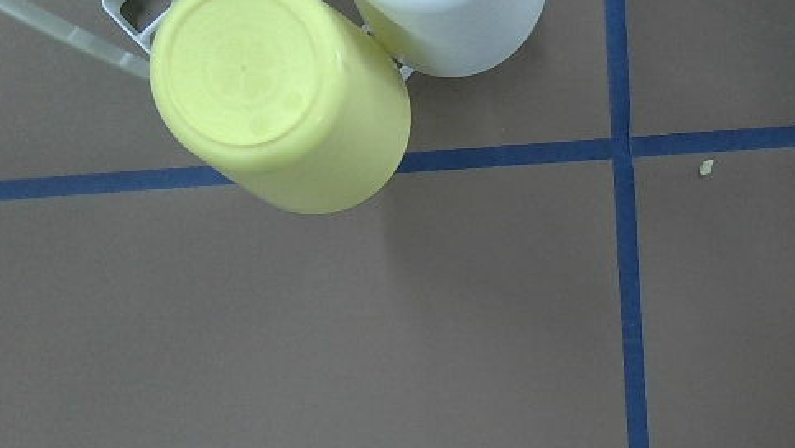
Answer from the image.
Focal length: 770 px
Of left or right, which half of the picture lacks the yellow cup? right
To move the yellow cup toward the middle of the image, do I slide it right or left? right
